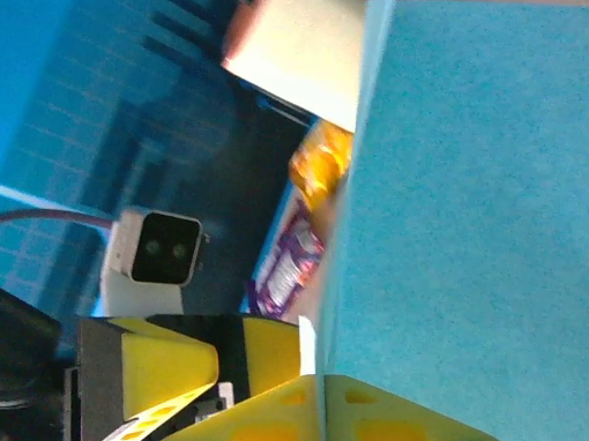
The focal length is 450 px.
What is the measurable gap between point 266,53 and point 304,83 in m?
0.05

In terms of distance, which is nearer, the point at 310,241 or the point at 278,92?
the point at 278,92

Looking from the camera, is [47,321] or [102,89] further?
[102,89]

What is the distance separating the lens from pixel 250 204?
80.3 cm

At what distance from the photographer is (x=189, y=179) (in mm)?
766

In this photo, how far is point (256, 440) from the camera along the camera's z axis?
72 mm

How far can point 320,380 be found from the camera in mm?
85

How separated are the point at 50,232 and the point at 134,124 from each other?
209 mm

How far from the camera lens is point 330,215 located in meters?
0.58

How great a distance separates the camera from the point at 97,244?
72.2cm

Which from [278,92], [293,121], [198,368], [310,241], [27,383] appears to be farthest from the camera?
[293,121]

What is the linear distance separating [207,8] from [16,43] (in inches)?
11.25

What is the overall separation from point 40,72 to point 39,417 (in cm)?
56.3

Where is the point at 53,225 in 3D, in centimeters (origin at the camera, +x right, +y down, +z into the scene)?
(-36.3, 0.8, 70.0)

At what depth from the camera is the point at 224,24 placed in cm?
77.1

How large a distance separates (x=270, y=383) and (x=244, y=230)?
55.9cm

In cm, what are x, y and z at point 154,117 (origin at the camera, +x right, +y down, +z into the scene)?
(-22.4, -16.6, 74.2)

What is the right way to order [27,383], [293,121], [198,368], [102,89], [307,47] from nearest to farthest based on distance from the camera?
[198,368], [27,383], [307,47], [102,89], [293,121]

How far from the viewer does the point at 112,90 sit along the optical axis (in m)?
0.72

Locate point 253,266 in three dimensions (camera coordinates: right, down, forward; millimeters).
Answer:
(-72, 82, 810)

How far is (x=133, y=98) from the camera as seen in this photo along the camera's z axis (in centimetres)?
72.9

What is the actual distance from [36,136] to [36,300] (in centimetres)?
24.5
